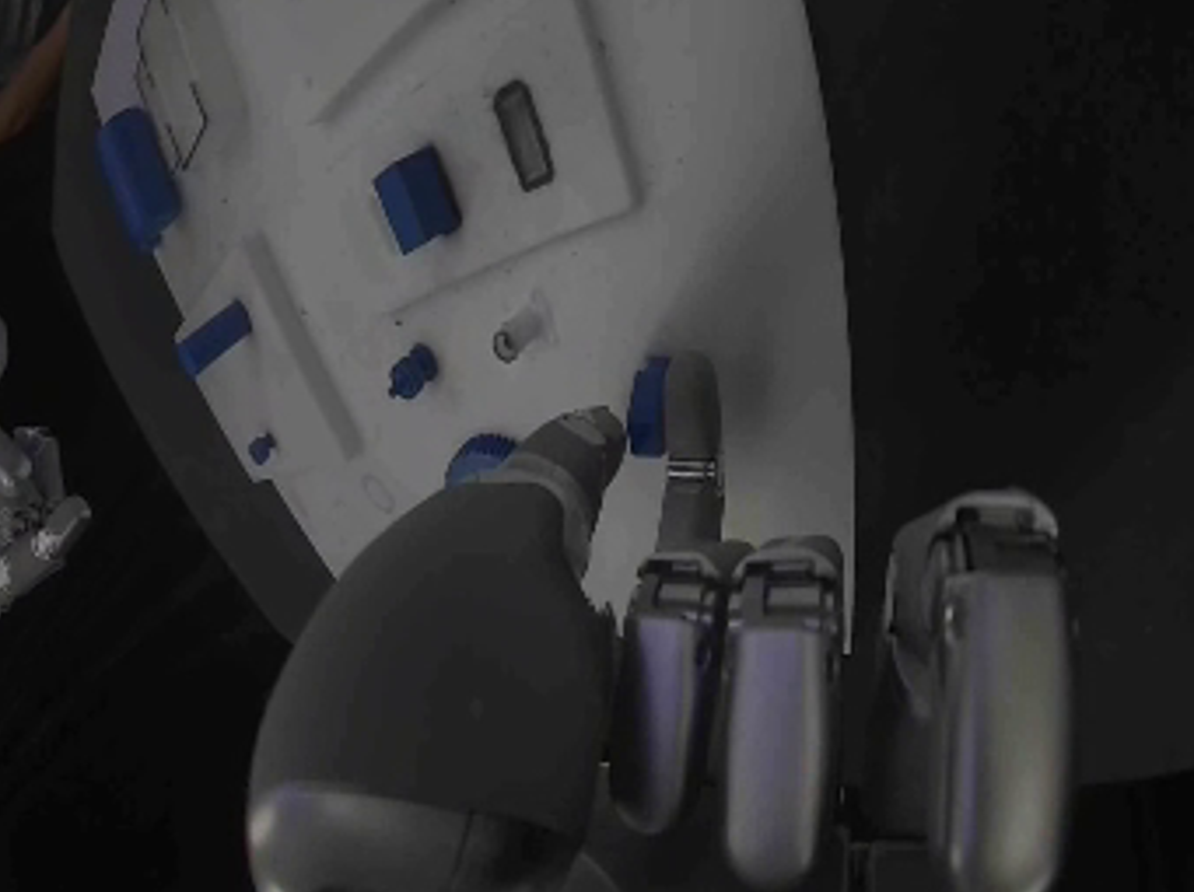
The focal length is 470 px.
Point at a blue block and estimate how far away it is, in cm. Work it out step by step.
Position in the image: (414, 194)
Endpoints: (402, 162), (434, 236)
Apparent span = √((434 - 402)² + (236 - 162)²) = 81 px
Real span ≈ 2.0 cm
Distance = focal length · real span / apparent span = 470 · 2.0 / 81 = 11.6 cm
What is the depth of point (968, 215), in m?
0.09
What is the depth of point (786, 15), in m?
0.08
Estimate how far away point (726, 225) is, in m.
0.12
